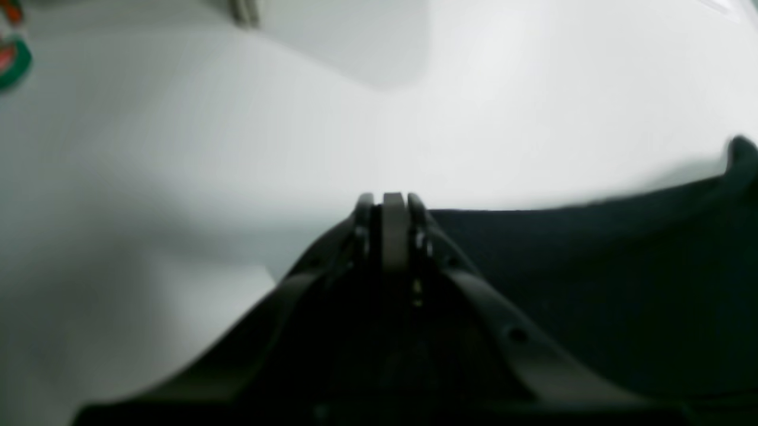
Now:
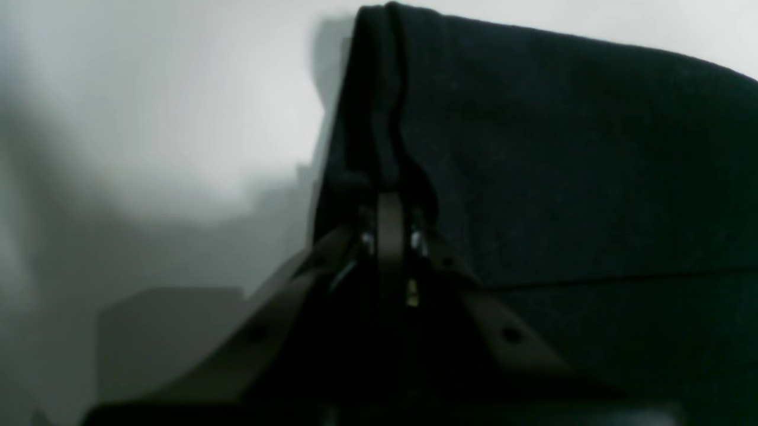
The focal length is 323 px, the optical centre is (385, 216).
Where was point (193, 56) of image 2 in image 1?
[179, 311]
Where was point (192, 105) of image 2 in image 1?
[178, 340]
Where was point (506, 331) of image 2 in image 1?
on the gripper
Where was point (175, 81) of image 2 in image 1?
[168, 327]
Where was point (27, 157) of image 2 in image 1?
[74, 387]
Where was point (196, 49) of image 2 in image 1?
[181, 307]
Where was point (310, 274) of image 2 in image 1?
on the gripper
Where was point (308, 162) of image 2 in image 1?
hidden
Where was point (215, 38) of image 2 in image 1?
[192, 299]
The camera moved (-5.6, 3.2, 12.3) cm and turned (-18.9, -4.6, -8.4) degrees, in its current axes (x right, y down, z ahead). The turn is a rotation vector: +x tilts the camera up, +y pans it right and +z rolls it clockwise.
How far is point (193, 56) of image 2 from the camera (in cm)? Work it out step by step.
Match in image 1: (179, 311)
Lens distortion: small
With the camera's turn undone = (179, 311) rotated by (18.9, 4.6, 8.4) degrees = (215, 174)
Shift in y = 174 - 56 = 118 px
Pixels from centre = 174 - 216 = -42 px
Depth = (focal length * move down - pixels from centre * move ahead) / shift = (323 * 3.2 - (-42) * 12.3) / 118 = (1033.6 - (-516.6)) / 118 = 1550.2 / 118 = 13.1 cm
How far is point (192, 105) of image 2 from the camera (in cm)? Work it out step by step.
Match in image 1: (178, 340)
Lens distortion: small
With the camera's turn undone = (178, 340) rotated by (18.9, 4.6, 8.4) degrees = (215, 199)
Shift in y = 199 - 105 = 94 px
Pixels from centre = 199 - 216 = -17 px
Depth = (focal length * move down - pixels from centre * move ahead) / shift = (323 * 3.2 - (-17) * 12.3) / 94 = (1033.6 - (-209.1)) / 94 = 1242.7 / 94 = 13.2 cm
